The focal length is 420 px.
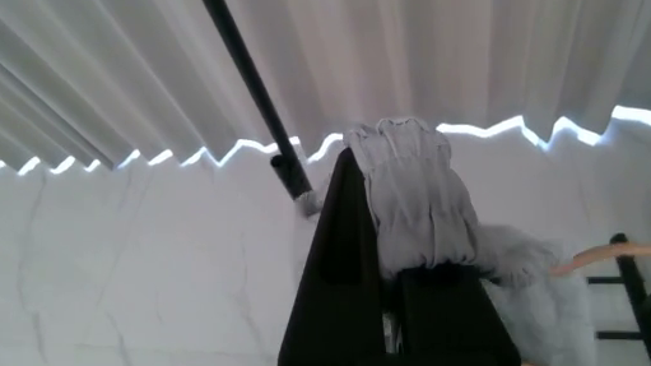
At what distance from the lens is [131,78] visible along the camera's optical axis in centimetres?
138.0

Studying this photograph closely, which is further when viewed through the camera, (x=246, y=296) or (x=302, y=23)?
(x=246, y=296)

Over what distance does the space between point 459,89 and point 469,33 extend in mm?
226

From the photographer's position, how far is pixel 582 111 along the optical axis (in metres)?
1.30

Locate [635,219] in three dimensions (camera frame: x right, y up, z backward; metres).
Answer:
(0.906, -0.108, -1.172)

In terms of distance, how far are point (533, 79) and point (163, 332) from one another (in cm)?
140.8

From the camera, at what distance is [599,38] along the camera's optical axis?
1.08 meters

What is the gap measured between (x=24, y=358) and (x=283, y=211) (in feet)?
3.16

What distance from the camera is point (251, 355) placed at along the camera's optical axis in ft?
4.08

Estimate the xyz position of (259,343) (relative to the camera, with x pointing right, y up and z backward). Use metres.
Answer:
(-0.192, -0.478, -1.256)

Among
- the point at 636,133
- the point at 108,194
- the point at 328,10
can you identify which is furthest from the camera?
the point at 108,194

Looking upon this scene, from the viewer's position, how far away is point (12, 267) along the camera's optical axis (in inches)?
63.75

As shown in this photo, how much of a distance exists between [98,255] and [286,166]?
1234 mm

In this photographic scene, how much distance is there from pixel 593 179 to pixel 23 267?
204.8cm

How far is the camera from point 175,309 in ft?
4.52

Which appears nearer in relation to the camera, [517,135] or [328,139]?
[517,135]

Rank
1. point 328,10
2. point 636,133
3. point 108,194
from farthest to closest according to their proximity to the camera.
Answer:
point 108,194, point 636,133, point 328,10

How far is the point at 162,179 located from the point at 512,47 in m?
1.35

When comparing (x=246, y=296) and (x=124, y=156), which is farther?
(x=124, y=156)

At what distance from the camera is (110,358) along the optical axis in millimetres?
1333

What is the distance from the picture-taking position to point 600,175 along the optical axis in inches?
49.85

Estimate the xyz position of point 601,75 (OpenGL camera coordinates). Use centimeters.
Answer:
(81.9, 31.6, -117.3)

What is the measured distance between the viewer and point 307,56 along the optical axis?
4.204 feet
